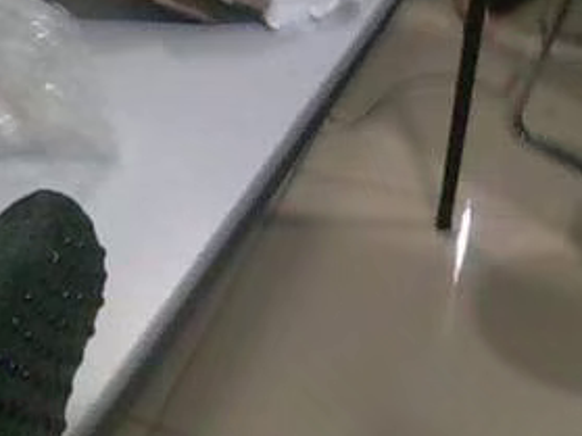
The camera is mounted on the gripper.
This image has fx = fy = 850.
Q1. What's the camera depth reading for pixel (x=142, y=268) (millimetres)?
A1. Somewhere near 228 mm.

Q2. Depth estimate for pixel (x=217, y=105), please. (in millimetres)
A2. I'd estimate 290 mm.

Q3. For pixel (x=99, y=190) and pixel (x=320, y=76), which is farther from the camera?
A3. Pixel (x=320, y=76) is further.

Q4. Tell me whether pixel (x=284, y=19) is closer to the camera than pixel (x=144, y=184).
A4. no

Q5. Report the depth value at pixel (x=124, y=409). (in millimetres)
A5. Roughly 210 mm from the viewpoint.

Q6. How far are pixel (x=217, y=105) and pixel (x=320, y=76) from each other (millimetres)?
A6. Just about 43 mm.

